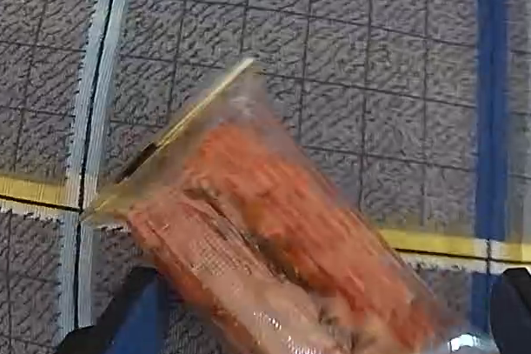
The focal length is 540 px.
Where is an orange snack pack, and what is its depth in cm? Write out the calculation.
Pixel: (338, 329)
Endpoints: (229, 346), (367, 222)
Span in the image = √((367 − 229)² + (346 − 222)²) = 186 px
Physical span ≈ 4.0 cm
Distance = focal length × physical span ÷ span in the image = 540 × 4.0 ÷ 186 = 11.6 cm
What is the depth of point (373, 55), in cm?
13.9
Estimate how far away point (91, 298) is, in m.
0.117
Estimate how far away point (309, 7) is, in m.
0.139
